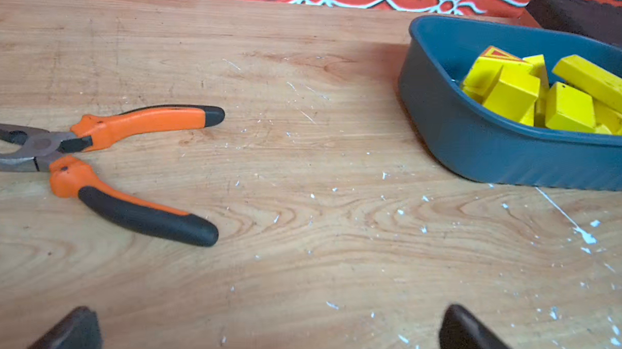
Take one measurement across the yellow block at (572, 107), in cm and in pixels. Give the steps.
True span ~ 3.7 cm
Opposite edges: (547, 105), (593, 109)
Span in pixels = sqrt((593 - 547)**2 + (109 - 105)**2) = 46 px
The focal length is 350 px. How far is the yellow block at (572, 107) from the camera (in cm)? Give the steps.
Distance = focal length * true span / span in pixels = 350 * 3.7 / 46 = 28.2 cm
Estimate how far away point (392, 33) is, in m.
0.457
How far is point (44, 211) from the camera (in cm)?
20.5
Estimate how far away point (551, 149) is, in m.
0.240
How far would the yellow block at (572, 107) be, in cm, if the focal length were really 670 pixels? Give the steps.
Distance = focal length * true span / span in pixels = 670 * 3.7 / 46 = 53.9 cm
